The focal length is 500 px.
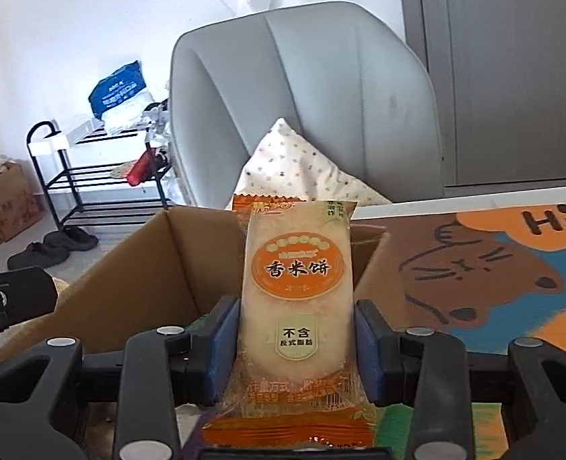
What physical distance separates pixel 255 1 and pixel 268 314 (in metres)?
1.640

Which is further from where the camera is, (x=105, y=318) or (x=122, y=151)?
(x=122, y=151)

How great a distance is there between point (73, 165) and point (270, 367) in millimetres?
2290

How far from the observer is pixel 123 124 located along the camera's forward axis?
1870mm

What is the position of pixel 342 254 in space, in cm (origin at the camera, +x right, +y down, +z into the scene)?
(1.8, 0.7, 14.7)

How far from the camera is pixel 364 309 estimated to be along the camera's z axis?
0.126 m

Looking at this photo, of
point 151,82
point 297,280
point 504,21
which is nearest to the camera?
point 297,280

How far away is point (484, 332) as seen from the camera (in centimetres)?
31.1

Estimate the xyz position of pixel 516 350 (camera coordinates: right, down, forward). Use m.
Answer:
(0.045, 0.024, 0.088)

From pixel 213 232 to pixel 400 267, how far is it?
162 mm

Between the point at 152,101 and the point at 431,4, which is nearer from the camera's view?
the point at 431,4

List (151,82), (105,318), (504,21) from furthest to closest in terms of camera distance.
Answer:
(151,82) → (504,21) → (105,318)

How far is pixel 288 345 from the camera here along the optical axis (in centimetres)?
12.9

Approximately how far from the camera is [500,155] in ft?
5.957

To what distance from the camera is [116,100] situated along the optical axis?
185.8cm

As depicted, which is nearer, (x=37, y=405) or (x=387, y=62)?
(x=37, y=405)

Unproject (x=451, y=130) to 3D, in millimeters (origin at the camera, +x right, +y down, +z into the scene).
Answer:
(635, -370, 1800)

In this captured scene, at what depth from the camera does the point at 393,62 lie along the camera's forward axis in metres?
0.813

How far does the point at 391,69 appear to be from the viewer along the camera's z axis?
0.818 metres

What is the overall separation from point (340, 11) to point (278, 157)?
0.302 meters

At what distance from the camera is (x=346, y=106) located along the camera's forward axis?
0.858 metres

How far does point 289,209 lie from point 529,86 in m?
1.816

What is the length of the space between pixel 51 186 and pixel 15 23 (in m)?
0.778
